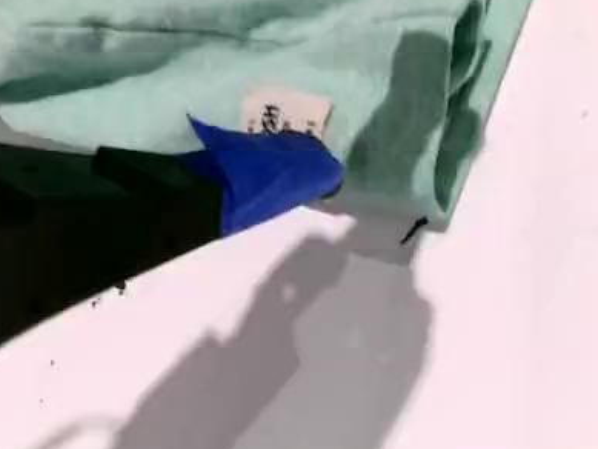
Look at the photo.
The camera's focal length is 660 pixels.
Query: Looking at this photo, is the surface at <129, 415> or the surface at <428, 403> farther from where the picture was taken?
Result: surface at <129, 415>
Query: How far back from the lens is the surface at <488, 343>? (in mm) Leave out the unit.
Result: 115
Query: Range to the surface at <546, 314>? (in mm) Leave out the unit.
Result: 111
Query: Distance of the surface at <518, 257> from the lens? (in mm) Leave out the unit.
Result: 116
Query: What distance is the surface at <279, 394> from the camera at? (in mm) Leave out the unit.
Result: 130
Query: What's the distance to the surface at <471, 408> from the camera position? (in mm) Leave out the unit.
Result: 113
Query: Compute the norm of the vector from the surface at <488, 343> to the surface at <129, 415>. (in mm) Leave out the unit.
Result: 74
